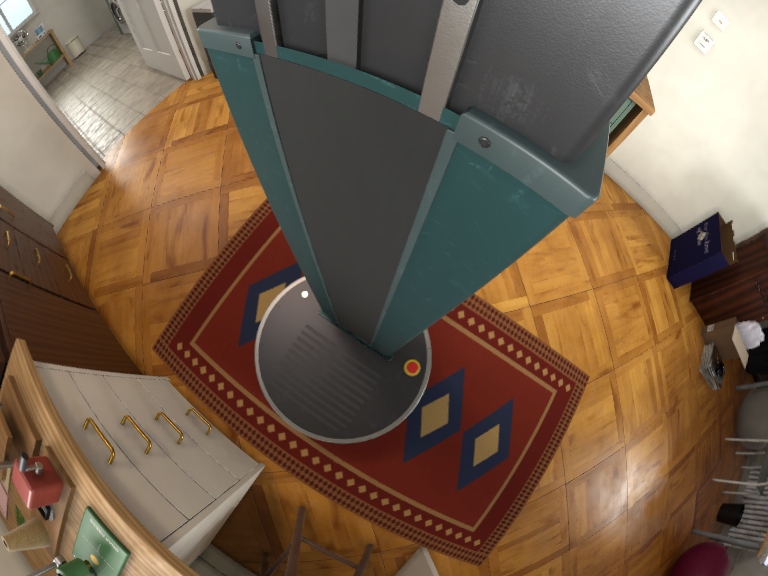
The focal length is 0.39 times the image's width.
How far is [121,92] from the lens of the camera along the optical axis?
149.6 centimetres

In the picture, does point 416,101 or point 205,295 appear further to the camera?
point 205,295

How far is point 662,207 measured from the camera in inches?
54.45

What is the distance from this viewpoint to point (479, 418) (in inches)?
41.55

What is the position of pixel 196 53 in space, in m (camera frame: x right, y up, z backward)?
(-1.286, 1.609, -1.334)

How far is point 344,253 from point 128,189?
1776mm

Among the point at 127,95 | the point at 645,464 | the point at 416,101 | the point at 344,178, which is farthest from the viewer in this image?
the point at 127,95

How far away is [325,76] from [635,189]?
7.379ft

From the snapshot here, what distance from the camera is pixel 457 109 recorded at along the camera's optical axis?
100mm

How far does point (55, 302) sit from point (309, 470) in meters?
1.182

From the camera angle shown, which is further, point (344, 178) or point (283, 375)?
point (283, 375)

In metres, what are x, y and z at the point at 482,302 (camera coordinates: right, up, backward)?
(0.405, -0.060, -1.194)

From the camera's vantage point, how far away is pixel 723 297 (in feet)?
3.485

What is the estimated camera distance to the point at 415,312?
13.13 inches

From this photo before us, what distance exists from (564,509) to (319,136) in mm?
1613

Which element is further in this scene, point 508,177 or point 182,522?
point 182,522

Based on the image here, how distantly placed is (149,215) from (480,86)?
66.35 inches

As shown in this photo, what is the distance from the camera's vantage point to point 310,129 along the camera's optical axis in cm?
15.5

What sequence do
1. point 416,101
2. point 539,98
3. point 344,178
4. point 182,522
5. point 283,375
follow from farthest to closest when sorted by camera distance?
point 283,375, point 182,522, point 344,178, point 416,101, point 539,98

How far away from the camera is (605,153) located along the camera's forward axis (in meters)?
0.097

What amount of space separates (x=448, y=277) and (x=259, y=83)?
0.592ft

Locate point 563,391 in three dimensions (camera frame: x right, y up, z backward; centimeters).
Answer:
(78.8, -45.4, -110.8)

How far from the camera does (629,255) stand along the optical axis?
136.7cm
